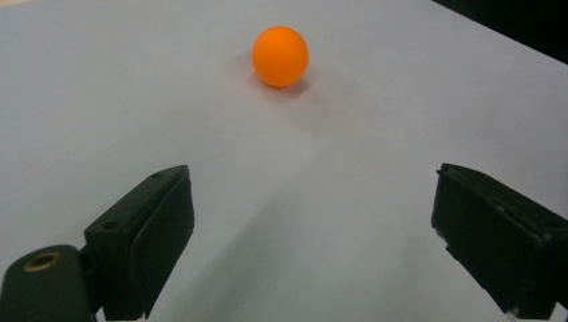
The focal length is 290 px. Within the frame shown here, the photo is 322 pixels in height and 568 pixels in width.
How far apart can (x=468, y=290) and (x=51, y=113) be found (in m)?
0.253

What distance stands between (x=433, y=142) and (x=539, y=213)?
162 millimetres

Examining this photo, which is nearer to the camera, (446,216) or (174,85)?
(446,216)

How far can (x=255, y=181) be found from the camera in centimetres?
16.6

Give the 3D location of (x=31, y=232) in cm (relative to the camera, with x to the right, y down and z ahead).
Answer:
(-11.6, 3.3, 13.2)

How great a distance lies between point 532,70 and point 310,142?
260mm

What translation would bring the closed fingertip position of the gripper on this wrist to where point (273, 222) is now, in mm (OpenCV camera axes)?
(-15, 25, 41)

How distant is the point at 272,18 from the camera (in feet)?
0.872

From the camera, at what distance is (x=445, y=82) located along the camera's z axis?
25.1 cm

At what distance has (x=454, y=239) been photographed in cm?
7.5

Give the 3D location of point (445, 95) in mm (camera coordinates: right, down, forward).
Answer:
(134, -54, 240)

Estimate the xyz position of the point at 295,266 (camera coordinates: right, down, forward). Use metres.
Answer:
(0.005, 0.051, 0.143)

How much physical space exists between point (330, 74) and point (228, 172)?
12.1cm

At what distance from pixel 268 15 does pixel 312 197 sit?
0.188 metres

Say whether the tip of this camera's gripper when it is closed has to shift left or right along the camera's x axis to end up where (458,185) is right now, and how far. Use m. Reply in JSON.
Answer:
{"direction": "right", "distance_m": 0.036}

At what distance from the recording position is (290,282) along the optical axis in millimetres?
138

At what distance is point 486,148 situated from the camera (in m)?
0.213

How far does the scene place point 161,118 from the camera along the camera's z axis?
0.181m

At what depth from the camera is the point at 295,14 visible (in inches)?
10.85

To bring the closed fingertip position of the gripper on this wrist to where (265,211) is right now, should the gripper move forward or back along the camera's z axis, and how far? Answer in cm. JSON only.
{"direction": "forward", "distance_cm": 4.3}

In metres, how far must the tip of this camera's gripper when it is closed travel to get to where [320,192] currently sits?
0.058

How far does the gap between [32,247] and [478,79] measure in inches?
13.29

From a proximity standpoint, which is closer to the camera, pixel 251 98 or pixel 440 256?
pixel 440 256

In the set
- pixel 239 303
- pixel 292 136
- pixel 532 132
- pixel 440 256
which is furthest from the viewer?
pixel 532 132

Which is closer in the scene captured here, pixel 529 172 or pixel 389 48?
pixel 529 172

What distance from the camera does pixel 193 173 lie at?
0.163 meters

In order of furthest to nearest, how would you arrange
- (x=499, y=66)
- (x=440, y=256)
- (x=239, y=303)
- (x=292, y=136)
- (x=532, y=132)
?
(x=499, y=66), (x=532, y=132), (x=292, y=136), (x=440, y=256), (x=239, y=303)
